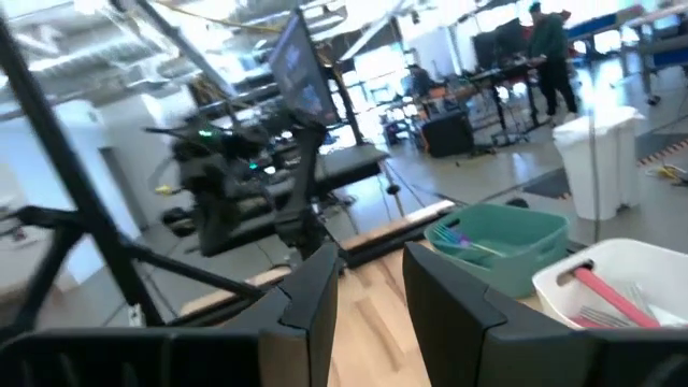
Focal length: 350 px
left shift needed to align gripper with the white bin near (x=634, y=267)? No.
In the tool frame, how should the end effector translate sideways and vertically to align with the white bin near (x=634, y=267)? Shift 32.5 centimetres right and 16.0 centimetres down.
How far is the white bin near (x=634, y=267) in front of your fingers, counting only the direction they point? That'd be 24.6 centimetres.
